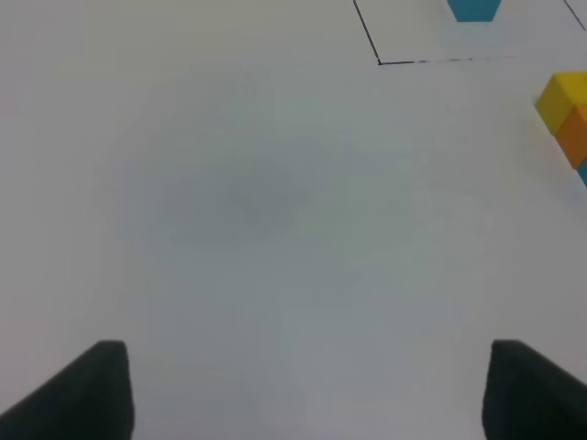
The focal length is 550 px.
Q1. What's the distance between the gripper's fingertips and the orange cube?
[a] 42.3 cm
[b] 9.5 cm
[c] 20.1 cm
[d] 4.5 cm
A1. a

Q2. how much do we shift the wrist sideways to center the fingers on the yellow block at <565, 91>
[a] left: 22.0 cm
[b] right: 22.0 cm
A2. b

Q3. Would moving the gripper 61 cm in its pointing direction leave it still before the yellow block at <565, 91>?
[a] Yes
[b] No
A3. b

